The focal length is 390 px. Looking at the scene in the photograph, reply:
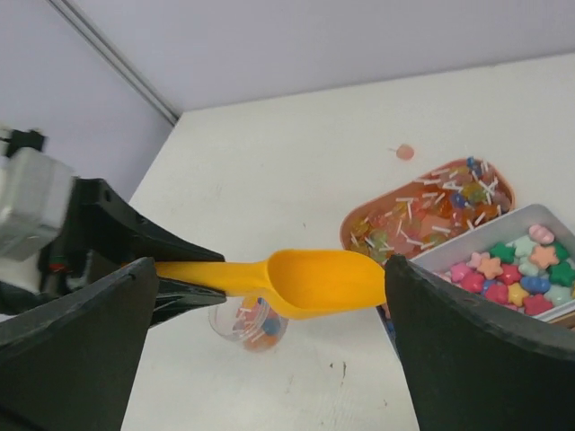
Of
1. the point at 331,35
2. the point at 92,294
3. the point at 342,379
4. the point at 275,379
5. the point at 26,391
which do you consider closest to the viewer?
the point at 26,391

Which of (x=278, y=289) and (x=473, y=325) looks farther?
(x=278, y=289)

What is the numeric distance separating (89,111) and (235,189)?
390 millimetres

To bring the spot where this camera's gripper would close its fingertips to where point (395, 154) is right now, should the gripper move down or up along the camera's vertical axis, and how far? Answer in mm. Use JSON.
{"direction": "up", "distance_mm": 106}

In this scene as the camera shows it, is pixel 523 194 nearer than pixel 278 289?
No

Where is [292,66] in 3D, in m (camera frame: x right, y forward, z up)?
(0.009, 0.713, 0.272)

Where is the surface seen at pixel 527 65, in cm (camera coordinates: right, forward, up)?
(32.9, 54.1, 20.6)

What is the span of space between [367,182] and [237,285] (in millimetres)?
327

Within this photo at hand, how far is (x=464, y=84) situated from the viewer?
1.886ft

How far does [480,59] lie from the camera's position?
574 millimetres

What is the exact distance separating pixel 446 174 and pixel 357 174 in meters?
0.152

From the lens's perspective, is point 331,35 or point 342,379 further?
point 331,35

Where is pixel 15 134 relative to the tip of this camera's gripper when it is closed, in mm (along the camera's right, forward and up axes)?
(-120, 26, 57)

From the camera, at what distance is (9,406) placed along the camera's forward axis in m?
0.064

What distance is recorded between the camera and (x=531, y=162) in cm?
46.0

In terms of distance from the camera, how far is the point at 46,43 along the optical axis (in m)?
0.733

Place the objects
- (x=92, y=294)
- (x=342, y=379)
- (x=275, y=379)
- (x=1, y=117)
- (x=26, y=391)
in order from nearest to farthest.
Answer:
1. (x=26, y=391)
2. (x=92, y=294)
3. (x=342, y=379)
4. (x=275, y=379)
5. (x=1, y=117)

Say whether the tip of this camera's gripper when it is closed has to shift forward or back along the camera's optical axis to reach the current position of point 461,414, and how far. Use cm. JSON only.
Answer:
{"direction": "back", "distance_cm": 5.8}

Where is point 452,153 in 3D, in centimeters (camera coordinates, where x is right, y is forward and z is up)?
(21.8, 52.1, 8.2)

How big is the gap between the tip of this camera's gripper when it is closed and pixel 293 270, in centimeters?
16.9

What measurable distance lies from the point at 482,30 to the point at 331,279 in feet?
1.432

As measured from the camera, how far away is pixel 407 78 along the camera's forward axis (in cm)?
64.2

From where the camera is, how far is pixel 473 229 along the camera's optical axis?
15.32 inches

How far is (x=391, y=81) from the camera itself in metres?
0.658

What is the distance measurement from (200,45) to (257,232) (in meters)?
0.395

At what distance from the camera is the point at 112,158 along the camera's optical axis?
0.862 meters

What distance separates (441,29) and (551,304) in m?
0.397
